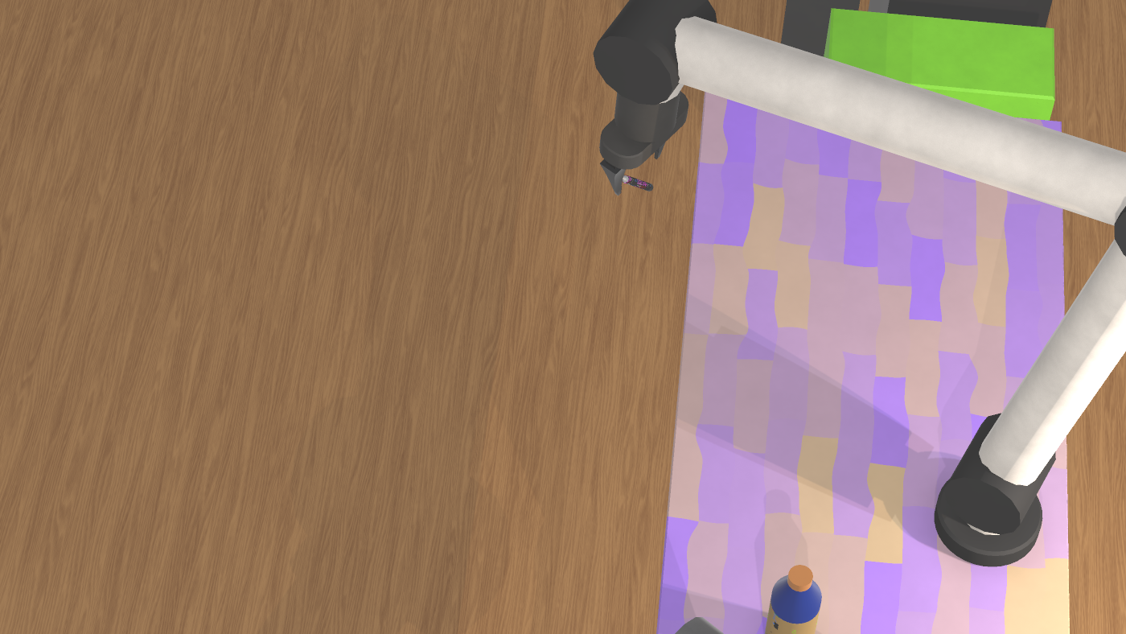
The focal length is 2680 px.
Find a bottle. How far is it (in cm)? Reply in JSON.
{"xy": [795, 603], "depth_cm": 326.6}
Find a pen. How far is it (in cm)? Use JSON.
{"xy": [637, 183], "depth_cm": 333.4}
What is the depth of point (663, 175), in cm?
463.8
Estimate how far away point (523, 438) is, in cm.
430.6
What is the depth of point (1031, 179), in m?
2.909
